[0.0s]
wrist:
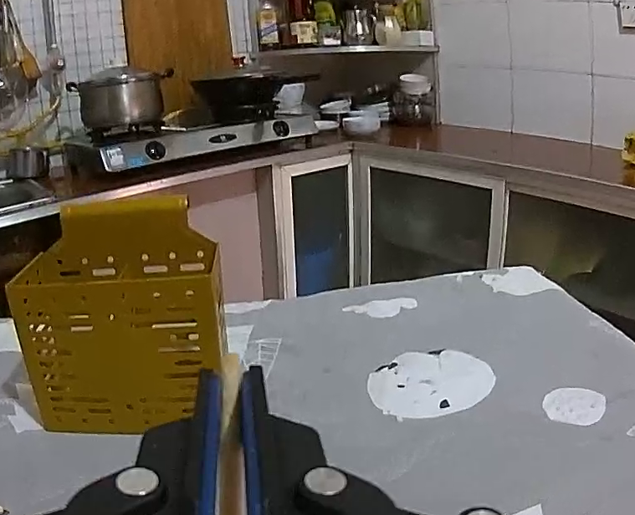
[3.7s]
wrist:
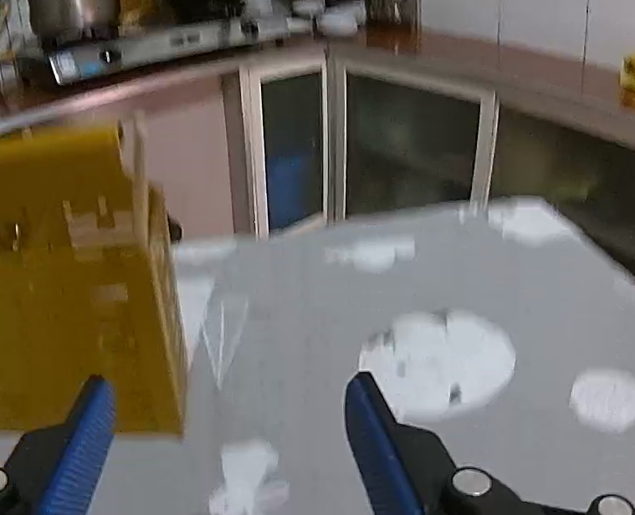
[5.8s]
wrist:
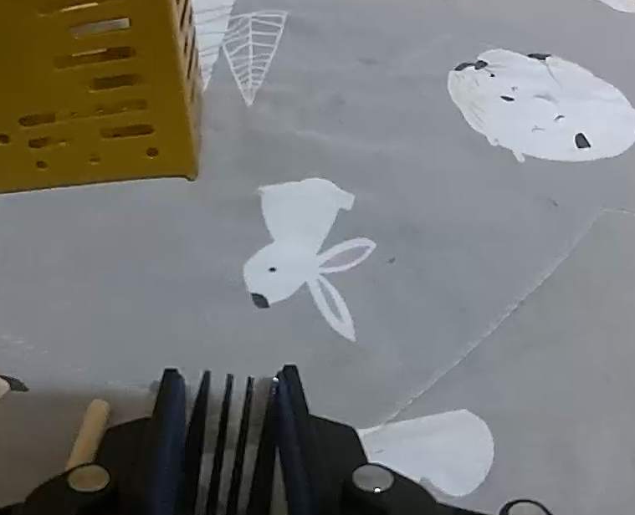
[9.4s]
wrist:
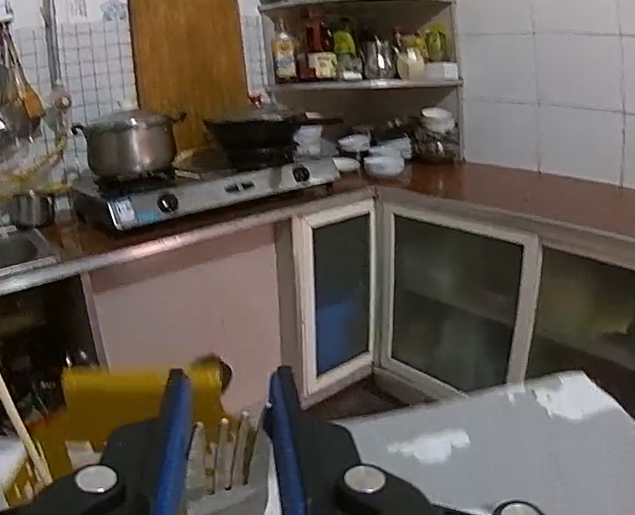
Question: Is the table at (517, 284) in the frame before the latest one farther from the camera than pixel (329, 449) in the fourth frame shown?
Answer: Yep

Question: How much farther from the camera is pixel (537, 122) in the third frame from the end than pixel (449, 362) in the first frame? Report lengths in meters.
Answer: 0.68 m

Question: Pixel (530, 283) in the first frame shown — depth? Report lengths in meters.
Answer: 0.59 m

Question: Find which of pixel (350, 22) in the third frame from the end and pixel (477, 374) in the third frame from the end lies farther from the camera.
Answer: Pixel (350, 22) in the third frame from the end

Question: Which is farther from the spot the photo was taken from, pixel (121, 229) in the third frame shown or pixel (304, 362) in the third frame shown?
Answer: Pixel (121, 229) in the third frame shown

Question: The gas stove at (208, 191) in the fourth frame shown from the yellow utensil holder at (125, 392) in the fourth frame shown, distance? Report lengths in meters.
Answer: 1.01 m

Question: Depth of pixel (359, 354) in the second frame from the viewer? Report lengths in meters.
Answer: 0.35 m

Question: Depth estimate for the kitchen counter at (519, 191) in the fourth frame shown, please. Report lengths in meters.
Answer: 1.44 m

